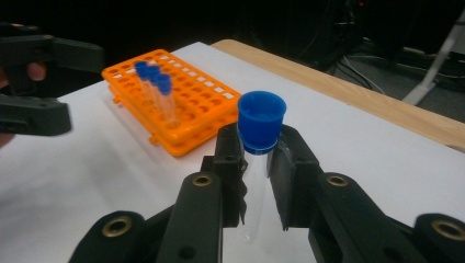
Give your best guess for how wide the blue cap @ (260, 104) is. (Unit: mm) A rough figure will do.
12 mm

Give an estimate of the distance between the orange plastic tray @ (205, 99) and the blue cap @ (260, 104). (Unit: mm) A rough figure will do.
268 mm

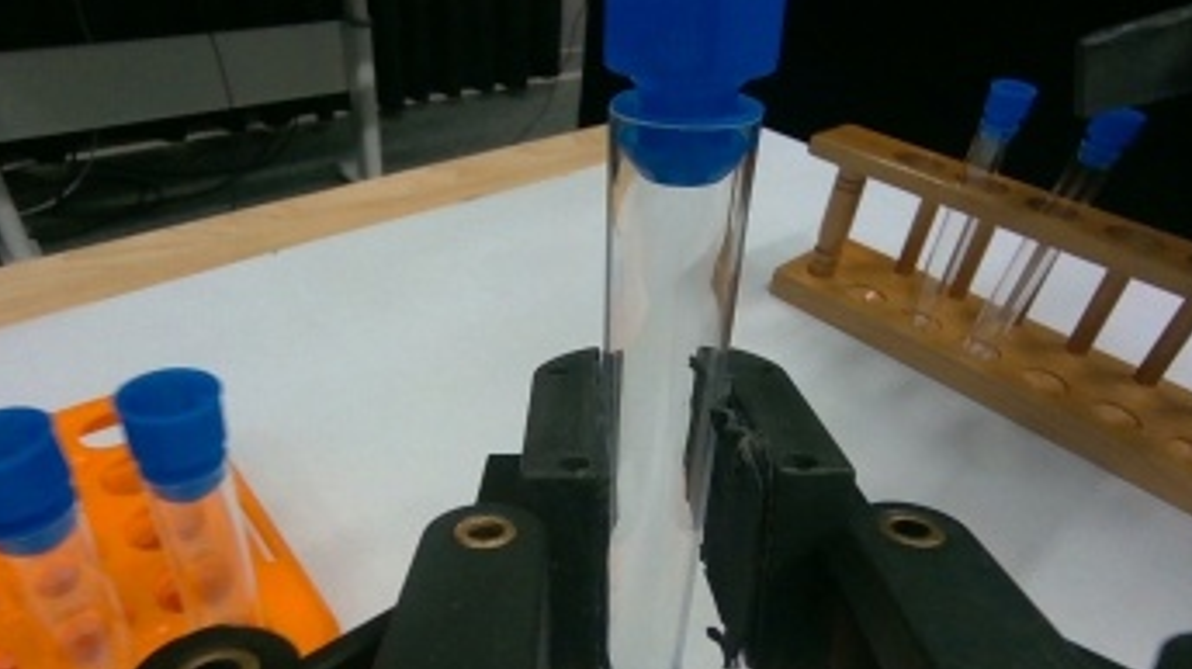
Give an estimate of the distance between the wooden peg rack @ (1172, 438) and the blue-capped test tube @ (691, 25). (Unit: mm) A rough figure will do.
350 mm

